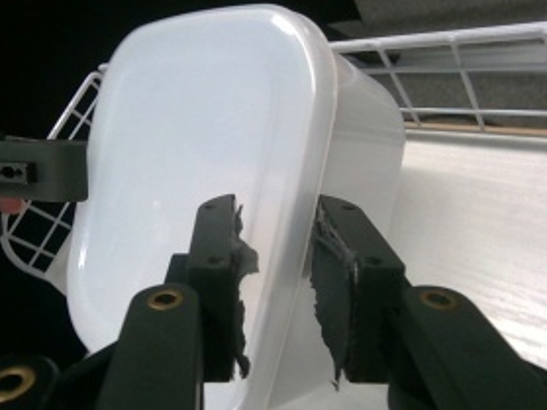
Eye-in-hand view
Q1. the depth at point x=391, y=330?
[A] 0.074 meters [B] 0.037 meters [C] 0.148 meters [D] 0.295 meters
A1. A

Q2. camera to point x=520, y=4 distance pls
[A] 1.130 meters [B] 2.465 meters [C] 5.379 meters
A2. A

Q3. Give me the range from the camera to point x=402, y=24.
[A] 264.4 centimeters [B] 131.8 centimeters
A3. B

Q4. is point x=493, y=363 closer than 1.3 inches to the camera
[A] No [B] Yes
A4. A

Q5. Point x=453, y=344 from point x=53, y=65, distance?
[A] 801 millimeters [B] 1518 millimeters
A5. A

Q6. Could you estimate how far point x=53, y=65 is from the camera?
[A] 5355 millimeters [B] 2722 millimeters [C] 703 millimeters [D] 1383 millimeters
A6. C

